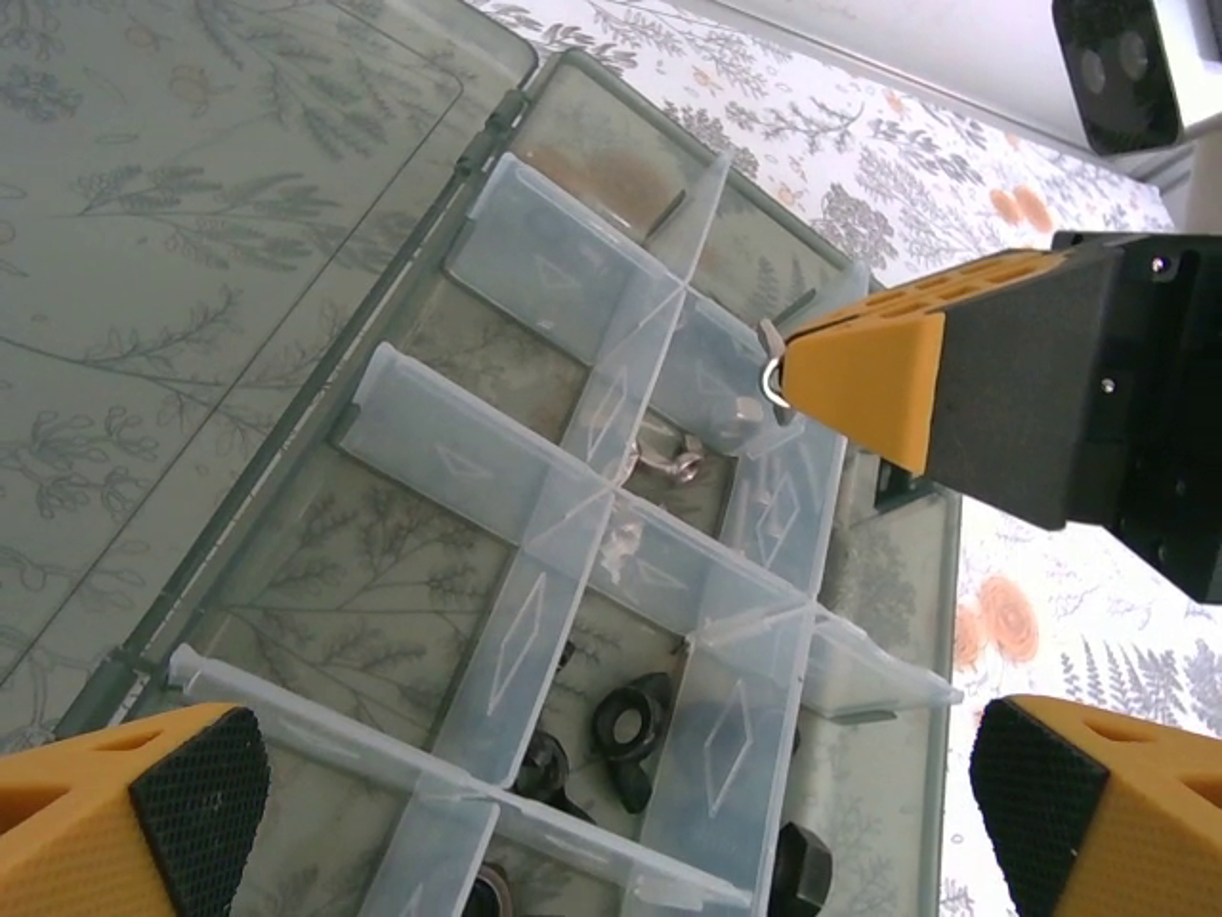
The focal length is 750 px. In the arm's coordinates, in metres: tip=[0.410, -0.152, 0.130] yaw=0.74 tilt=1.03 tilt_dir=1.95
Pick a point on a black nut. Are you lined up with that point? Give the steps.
Black nut: pixel (804, 858)
Going straight down, the gripper lands at: (454, 780)
Offset right in the picture: about 0.112 m
Offset up in the picture: about -0.013 m
Picture right, in the arm's axes = (cos(yaw), sin(yaw)) = (cos(0.74), sin(0.74)) = (0.738, 0.674)
Picture up, in the arm's axes = (-sin(yaw), cos(yaw)) = (-0.674, 0.738)
Move = offset right * picture right + offset up * picture up = 0.112 * (0.738, 0.674) + (-0.013) * (-0.674, 0.738) = (0.091, 0.066) m
New position = tip + move = (0.410, -0.152) + (0.091, 0.066) = (0.501, -0.086) m
Distance to move = sqrt(0.091^2 + 0.066^2) = 0.112 m
Lined up (within 0.02 m)? 0.112 >= 0.02, so no
